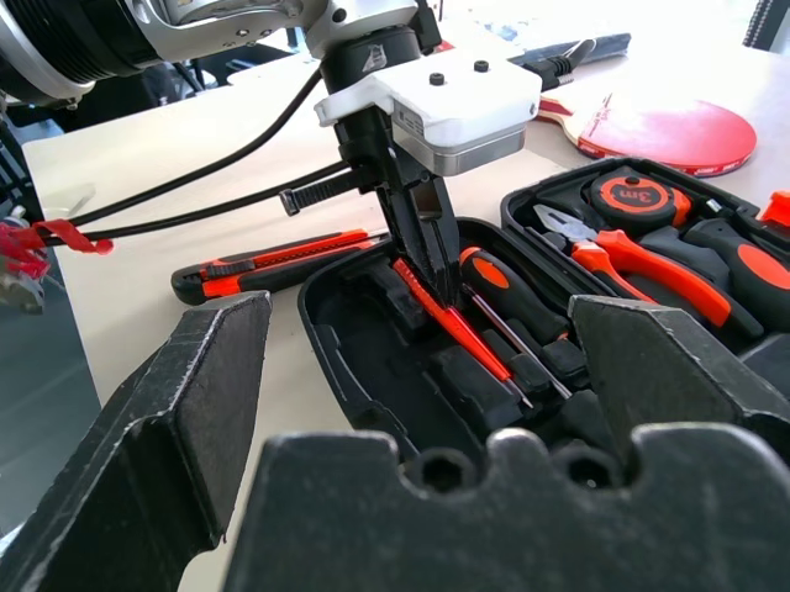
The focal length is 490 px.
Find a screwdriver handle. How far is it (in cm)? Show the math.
Pixel: (489, 276)
Edge pixels: (497, 311), (525, 282)
Size in the image = sqrt((525 - 497)**2 + (311 - 282)**2) = 40 px
Real size ~ 2.3 cm
Depth = focal length * real size / size in the image = 490 * 2.3 / 40 = 28.2 cm
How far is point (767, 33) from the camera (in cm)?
62.1
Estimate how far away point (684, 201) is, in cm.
31.0
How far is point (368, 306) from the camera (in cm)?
28.6
